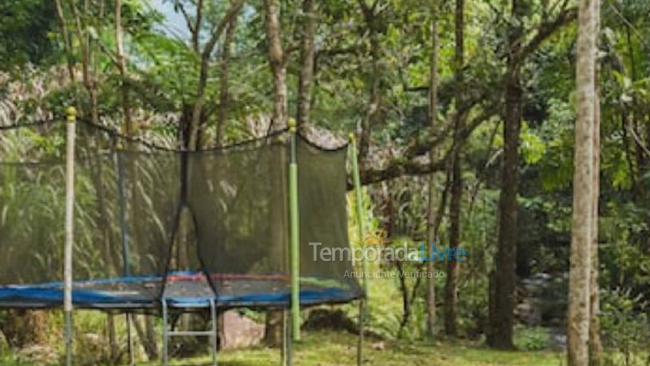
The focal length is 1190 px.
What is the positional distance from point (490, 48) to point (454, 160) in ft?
4.52

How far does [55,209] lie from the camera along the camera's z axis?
869 cm

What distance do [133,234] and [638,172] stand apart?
721 centimetres

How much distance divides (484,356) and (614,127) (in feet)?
10.5

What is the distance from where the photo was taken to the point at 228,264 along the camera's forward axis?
871 centimetres

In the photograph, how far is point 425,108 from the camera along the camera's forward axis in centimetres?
1951

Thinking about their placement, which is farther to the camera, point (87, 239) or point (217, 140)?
point (217, 140)

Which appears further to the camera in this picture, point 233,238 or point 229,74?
point 229,74

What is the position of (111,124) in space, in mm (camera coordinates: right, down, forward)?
(-2348, -643, 13304)

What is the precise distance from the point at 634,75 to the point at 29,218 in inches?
283

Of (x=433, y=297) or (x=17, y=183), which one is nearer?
(x=17, y=183)

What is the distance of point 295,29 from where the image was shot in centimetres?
1236

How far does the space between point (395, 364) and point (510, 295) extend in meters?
2.56

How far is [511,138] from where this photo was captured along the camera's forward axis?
13.4m

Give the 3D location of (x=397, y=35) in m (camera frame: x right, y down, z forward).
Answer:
(0.80, -1.64, 13.21)

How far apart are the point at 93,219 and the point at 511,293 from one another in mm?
6169

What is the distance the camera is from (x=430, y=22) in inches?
512

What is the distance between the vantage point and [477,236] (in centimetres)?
1719

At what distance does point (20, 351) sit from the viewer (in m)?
12.0

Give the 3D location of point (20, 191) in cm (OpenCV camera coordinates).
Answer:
(-219, 6, 872)

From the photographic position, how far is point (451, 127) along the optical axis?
1209 centimetres

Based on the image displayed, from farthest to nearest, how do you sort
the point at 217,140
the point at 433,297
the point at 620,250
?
the point at 433,297 → the point at 217,140 → the point at 620,250

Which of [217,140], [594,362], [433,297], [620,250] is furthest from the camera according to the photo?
[433,297]
